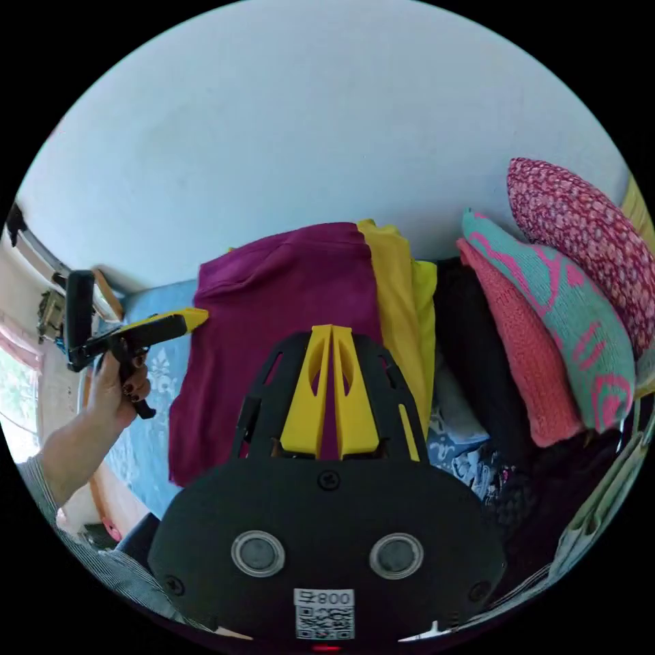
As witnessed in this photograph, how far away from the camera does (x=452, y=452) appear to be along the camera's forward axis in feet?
1.020

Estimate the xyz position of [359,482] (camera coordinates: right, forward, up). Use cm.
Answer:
(0.8, 4.4, -4.2)

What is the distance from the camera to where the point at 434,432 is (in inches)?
13.26

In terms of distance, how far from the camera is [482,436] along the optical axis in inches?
9.55

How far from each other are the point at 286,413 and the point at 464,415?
0.325 metres

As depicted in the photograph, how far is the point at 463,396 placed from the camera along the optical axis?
0.272 m

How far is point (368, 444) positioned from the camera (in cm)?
6.0

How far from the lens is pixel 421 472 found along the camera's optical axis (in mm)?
45

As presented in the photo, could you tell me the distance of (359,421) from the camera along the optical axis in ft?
0.219

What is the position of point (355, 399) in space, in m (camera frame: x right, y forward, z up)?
(0.009, 0.074, -0.026)

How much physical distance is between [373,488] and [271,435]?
0.126 feet

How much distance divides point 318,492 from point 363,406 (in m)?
0.037

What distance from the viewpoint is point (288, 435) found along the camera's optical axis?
61 mm

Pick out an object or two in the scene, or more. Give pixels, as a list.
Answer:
- magenta garment (286, 321)
